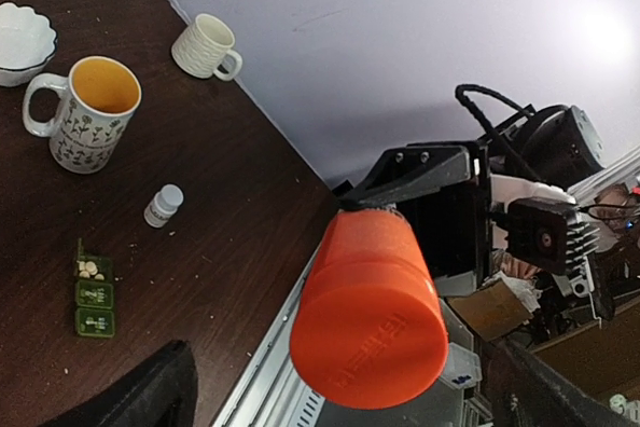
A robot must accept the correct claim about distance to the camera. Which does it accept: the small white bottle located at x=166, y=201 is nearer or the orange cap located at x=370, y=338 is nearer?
the orange cap is nearer
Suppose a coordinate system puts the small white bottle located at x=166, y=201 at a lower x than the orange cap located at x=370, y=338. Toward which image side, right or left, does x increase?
right
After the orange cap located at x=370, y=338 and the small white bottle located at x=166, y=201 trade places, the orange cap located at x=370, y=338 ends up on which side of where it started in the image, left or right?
left
